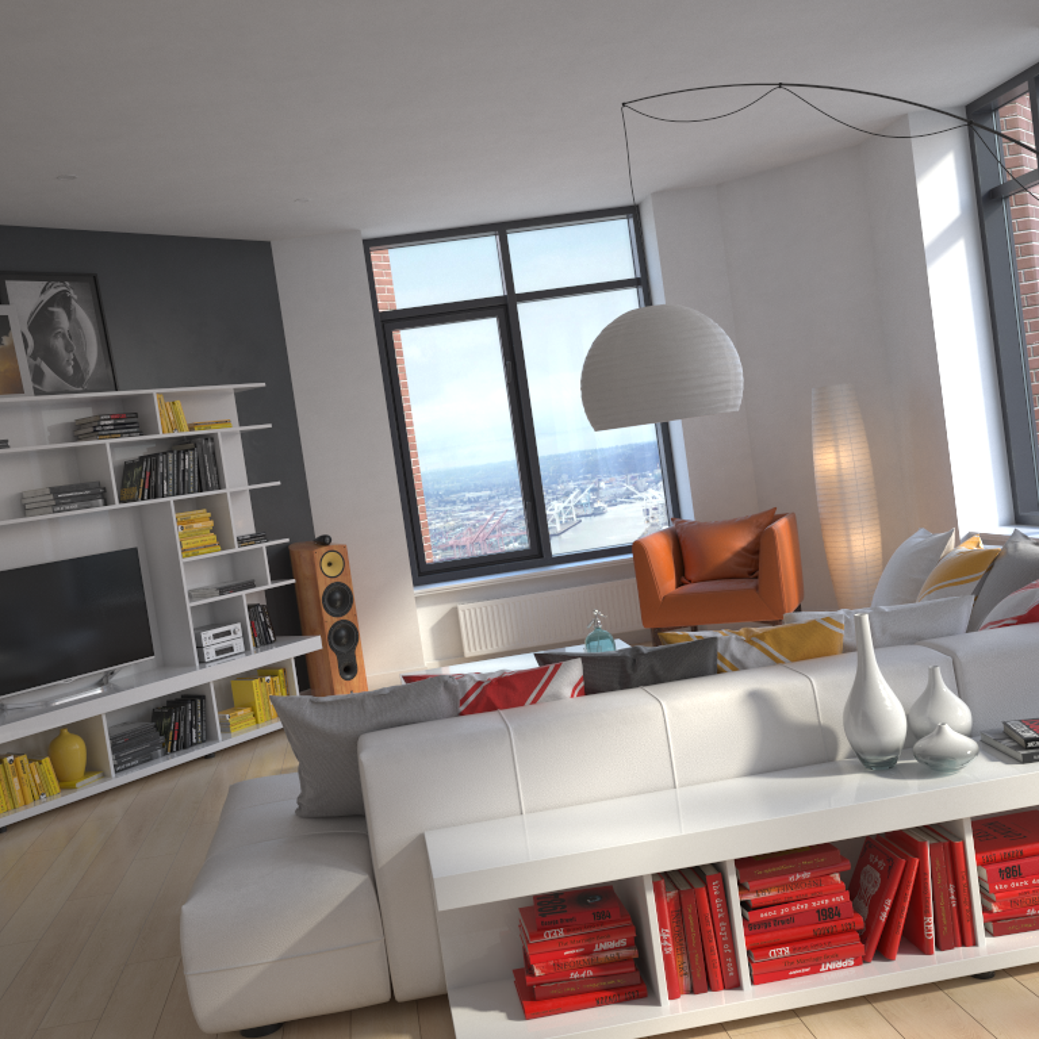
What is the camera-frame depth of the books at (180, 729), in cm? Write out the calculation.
Opposite edges: (177, 699), (182, 749)
True size across the view ~ 27.5 cm
Apparent size = sqrt((182 - 177)**2 + (749 - 699)**2) = 50 px
Focal length ~ 1200 px
Depth = focal length * true size / apparent size = 1200 * 27.5 / 50 = 660.0 cm
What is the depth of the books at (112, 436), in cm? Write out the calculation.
Opposite edges: (75, 438), (141, 433)
True size across the view ~ 36.1 cm
Apparent size = sqrt((141 - 75)**2 + (438 - 433)**2) = 66 px
Depth = focal length * true size / apparent size = 1200 * 36.1 / 66 = 656.4 cm
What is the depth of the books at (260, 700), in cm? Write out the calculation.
Opposite edges: (257, 677), (266, 722)
True size across the view ~ 26.7 cm
Apparent size = sqrt((266 - 257)**2 + (722 - 677)**2) = 46 px
Depth = focal length * true size / apparent size = 1200 * 26.7 / 46 = 696.5 cm
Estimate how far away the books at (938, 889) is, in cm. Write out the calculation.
Opposite edges: (926, 829), (952, 948)
True size across the view ~ 30.8 cm
Apparent size = sqrt((952 - 926)**2 + (948 - 829)**2) = 122 px
Depth = focal length * true size / apparent size = 1200 * 30.8 / 122 = 303.0 cm
